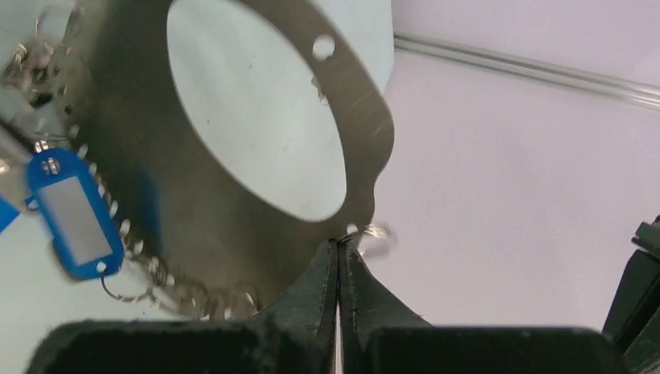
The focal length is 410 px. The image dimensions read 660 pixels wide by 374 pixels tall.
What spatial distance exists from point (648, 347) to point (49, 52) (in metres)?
0.283

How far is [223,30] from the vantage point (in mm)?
304

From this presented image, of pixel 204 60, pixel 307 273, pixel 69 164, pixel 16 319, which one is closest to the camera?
pixel 307 273

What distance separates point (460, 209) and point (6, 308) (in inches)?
28.46

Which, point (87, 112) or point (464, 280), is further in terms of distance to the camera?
point (464, 280)

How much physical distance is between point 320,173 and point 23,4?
0.478m

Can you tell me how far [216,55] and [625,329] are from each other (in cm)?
29.1

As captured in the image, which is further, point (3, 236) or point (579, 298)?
point (579, 298)

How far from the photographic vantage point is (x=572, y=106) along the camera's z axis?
0.811 meters

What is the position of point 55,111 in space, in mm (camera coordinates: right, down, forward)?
(-124, -34, 188)

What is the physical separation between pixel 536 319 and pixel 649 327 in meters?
0.641

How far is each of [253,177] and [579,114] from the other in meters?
0.706

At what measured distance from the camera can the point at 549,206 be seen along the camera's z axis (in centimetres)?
76.7

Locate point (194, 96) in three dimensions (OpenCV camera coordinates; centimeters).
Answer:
(-9.6, -6.3, 29.2)

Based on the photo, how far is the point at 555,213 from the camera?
2.500ft

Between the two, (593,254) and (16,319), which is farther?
(593,254)

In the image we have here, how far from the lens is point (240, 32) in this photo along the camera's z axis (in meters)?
0.324

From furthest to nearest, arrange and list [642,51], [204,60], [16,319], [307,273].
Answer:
[642,51]
[204,60]
[16,319]
[307,273]

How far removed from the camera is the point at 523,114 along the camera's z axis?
2.703ft

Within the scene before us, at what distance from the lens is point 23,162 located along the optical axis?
7.45 inches

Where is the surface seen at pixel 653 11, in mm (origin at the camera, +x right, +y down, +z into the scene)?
(502, -271, 625)

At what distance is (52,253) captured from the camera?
0.220 meters

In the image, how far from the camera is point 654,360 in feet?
0.519
